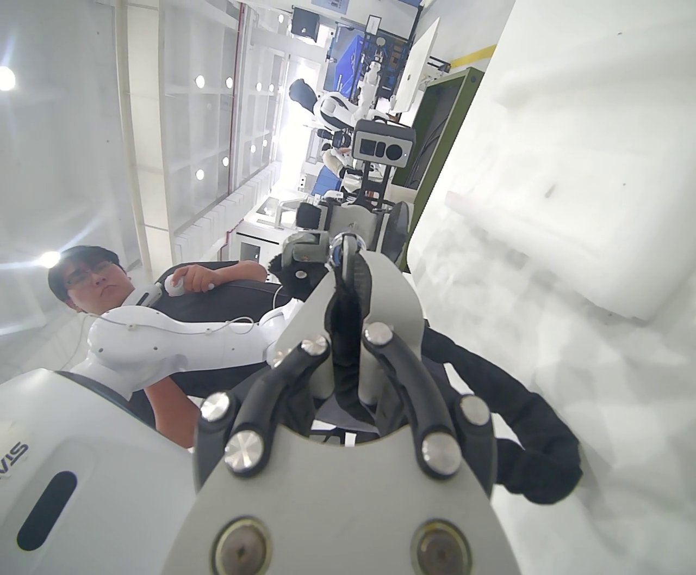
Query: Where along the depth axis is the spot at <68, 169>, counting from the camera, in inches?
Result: 143.8
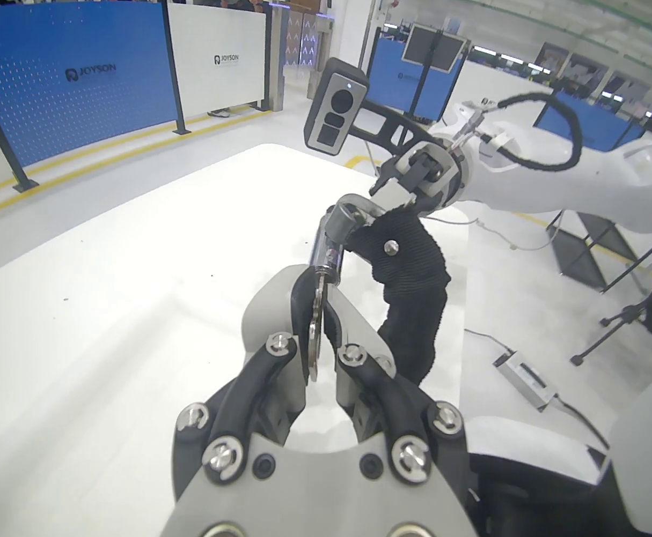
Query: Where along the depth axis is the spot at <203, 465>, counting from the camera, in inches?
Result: 2.1
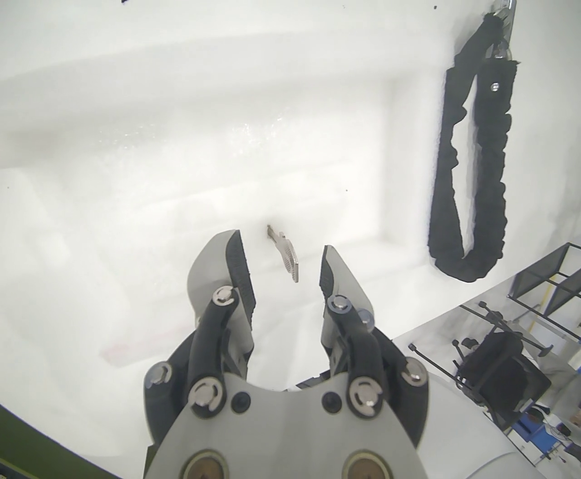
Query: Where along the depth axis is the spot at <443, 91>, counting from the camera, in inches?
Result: 6.6
